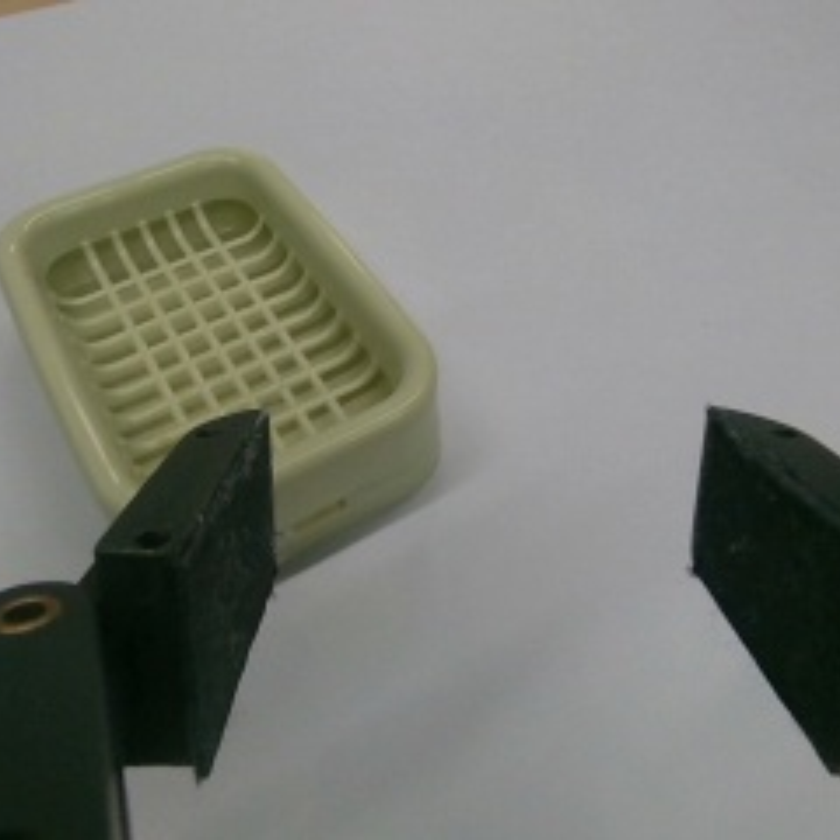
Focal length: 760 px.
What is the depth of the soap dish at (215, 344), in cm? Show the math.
Real span ≈ 8.4 cm
Edge pixels: (71, 440), (372, 276)
Span in pixels = √((372 - 71)² + (440 - 276)²) = 343 px
Depth = focal length · real span / span in pixels = 760 · 8.4 / 343 = 18.6 cm
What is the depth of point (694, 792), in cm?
15.4
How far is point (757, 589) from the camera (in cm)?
8.8
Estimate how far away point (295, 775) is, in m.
0.16
